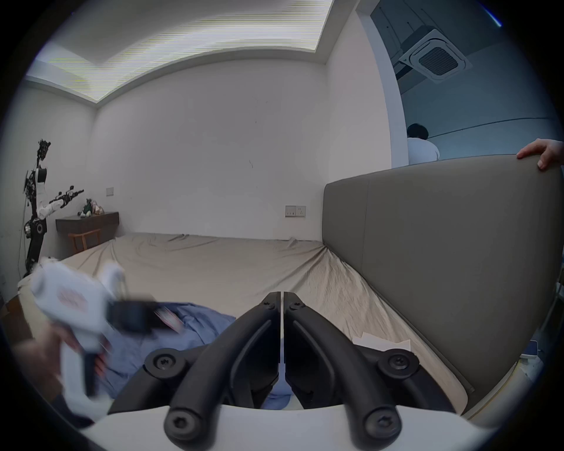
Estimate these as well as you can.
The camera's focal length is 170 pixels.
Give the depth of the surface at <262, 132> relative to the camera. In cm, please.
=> 133.2 cm, roughly.
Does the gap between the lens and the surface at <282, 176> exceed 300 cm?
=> no
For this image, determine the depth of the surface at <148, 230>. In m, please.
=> 1.412 m.
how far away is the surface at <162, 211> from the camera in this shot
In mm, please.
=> Looks like 1392 mm.
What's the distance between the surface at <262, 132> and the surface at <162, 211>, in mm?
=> Best guess: 1228 mm.
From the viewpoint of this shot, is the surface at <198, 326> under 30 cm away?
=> no
